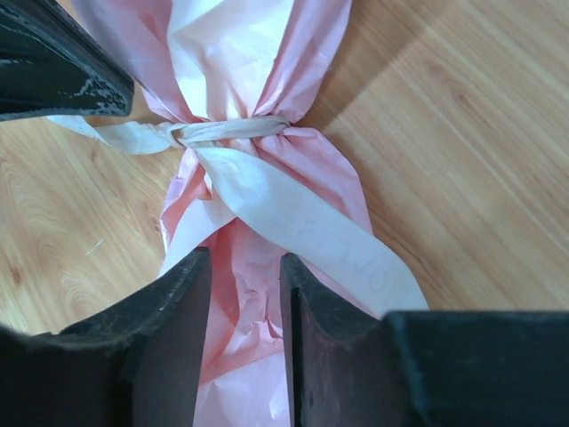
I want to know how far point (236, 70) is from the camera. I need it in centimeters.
15.3 cm.

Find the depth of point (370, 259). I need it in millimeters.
152 mm.

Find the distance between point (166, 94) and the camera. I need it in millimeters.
159 mm.

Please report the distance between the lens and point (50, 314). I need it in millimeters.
294 mm.

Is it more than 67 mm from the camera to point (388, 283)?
Yes.

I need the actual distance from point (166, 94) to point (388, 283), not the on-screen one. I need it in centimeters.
12.0 cm.

